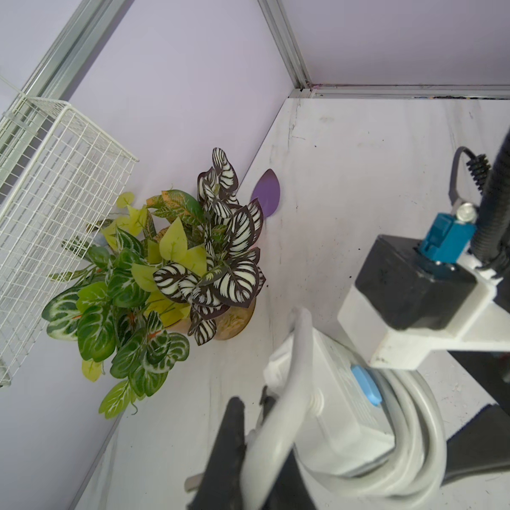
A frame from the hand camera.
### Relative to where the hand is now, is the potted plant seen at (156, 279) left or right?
left

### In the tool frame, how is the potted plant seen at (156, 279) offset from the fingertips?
left: 10.7 cm, down: 7.7 cm, forward: 20.2 cm

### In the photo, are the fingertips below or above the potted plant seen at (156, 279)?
below

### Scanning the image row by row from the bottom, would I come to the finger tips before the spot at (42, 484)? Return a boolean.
false

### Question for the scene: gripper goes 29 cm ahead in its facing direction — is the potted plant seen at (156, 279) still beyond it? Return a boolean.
false

